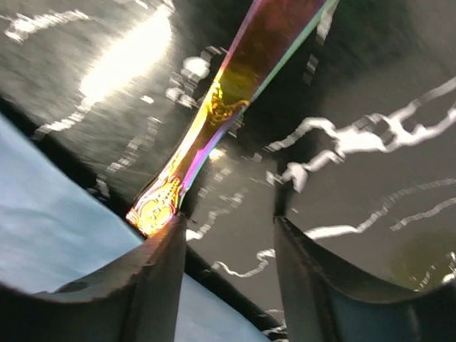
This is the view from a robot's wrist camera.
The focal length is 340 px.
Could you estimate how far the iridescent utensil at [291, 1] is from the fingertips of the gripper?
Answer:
Approximately 0.091 metres
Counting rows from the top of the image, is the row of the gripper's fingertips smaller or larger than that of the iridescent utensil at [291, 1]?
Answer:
Larger
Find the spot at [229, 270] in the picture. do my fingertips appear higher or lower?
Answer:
Higher
